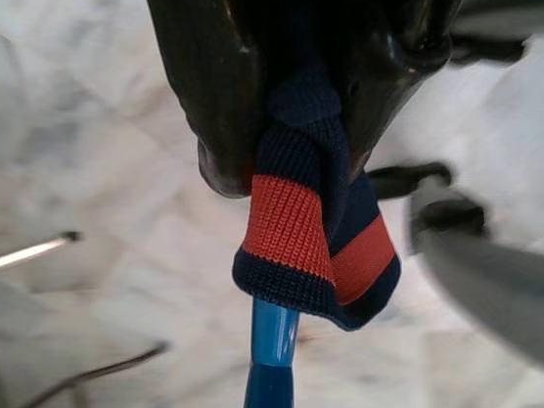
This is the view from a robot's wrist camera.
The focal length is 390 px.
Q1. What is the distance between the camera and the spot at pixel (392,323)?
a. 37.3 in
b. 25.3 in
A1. a

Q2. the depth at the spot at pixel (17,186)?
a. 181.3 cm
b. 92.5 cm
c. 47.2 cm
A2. b

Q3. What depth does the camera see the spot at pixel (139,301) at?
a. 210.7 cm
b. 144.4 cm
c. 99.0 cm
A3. c

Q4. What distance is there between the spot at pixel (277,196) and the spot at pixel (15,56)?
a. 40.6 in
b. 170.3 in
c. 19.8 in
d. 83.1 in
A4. a

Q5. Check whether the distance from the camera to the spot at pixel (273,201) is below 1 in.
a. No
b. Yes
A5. a

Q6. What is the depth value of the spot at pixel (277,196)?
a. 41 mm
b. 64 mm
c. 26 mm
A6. b

